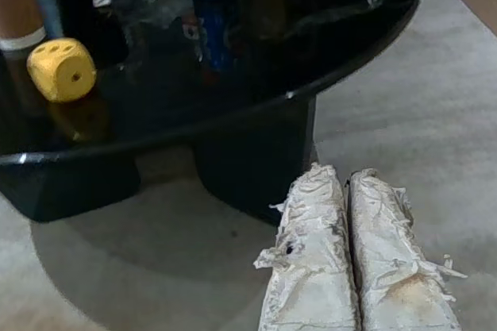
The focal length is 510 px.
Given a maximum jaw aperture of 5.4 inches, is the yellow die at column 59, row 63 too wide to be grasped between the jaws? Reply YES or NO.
NO
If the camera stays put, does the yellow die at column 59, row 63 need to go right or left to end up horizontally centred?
right
